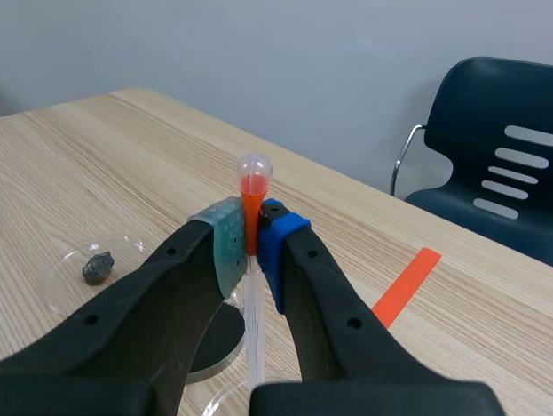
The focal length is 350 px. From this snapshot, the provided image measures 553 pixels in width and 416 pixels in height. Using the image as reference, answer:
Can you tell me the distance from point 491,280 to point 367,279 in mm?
121

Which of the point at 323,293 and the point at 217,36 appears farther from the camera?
the point at 217,36

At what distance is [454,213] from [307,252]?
0.861 m

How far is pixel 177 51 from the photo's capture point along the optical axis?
3.005ft

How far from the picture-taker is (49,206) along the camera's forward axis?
400 mm

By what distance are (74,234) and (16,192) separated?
12.6 centimetres

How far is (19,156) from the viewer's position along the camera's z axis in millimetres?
492

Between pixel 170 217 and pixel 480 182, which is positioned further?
pixel 480 182

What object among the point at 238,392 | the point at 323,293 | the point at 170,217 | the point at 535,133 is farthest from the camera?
the point at 535,133

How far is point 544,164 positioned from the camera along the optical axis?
2.478 ft

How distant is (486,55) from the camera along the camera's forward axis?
2.475ft

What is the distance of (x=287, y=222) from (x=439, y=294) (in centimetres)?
26.2

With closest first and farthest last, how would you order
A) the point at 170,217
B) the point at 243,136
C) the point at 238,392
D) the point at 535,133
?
the point at 238,392 → the point at 170,217 → the point at 243,136 → the point at 535,133

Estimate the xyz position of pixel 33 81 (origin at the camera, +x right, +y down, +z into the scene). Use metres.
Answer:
(-0.714, -0.372, 1.021)

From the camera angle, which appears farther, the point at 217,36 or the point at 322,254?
the point at 217,36

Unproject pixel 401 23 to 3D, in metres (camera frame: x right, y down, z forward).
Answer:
(0.285, -0.421, 0.774)

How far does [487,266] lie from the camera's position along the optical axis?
340 mm

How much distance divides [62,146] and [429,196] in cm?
81.5

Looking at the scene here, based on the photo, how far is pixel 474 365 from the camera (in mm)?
256

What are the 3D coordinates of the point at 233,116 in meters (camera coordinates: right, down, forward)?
(-0.124, -0.268, 1.013)

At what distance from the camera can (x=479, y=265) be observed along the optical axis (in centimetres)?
34.1

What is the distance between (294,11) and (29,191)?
69.0 centimetres

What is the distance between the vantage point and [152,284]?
0.244 feet
